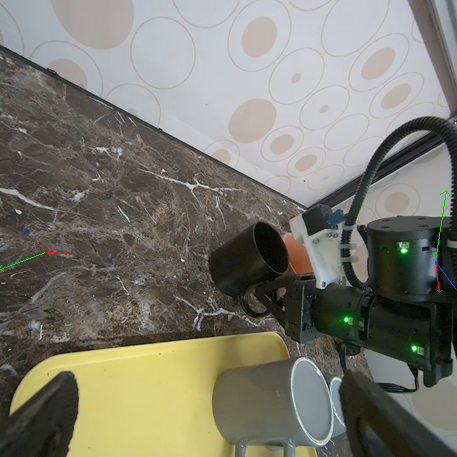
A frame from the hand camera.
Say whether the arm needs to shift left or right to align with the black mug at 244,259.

Right.

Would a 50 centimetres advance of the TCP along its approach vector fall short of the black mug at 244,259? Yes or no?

No.

